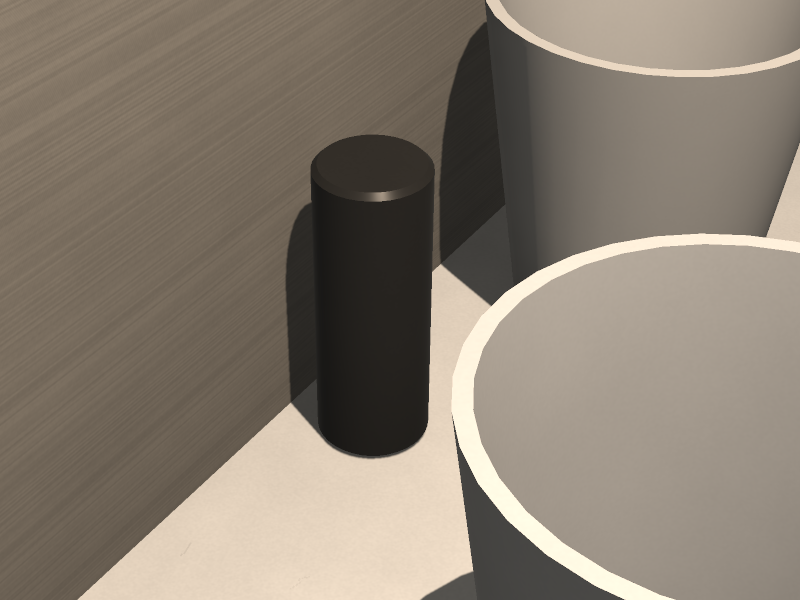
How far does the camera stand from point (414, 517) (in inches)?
12.85

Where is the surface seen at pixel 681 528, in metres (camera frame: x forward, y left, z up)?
(0.267, -0.049, -0.040)

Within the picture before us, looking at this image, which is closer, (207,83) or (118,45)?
(118,45)

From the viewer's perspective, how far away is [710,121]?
0.31m

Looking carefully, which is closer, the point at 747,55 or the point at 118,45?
the point at 118,45

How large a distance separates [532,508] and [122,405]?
3.61 inches

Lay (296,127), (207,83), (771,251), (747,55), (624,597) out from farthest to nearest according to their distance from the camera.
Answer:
(747,55), (296,127), (207,83), (771,251), (624,597)

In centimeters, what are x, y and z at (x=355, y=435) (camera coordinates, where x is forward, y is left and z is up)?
(33.8, 1.0, -3.0)

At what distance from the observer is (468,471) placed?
0.657ft

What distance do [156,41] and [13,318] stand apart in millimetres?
55

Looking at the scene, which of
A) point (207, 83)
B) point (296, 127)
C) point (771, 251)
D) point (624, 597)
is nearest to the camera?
point (624, 597)

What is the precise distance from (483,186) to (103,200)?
0.16m

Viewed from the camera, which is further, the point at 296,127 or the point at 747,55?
the point at 747,55

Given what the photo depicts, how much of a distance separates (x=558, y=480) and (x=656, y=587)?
36 millimetres

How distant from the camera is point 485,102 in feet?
1.29

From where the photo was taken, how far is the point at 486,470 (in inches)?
7.79

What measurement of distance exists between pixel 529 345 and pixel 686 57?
0.549ft

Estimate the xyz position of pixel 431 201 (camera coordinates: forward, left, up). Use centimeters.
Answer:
(31.1, -0.6, 2.0)

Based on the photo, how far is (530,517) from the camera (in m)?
0.19

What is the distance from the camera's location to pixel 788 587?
10.46 inches

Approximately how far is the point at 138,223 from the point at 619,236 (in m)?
0.11

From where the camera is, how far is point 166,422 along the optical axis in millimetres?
313

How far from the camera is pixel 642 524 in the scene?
26.6cm
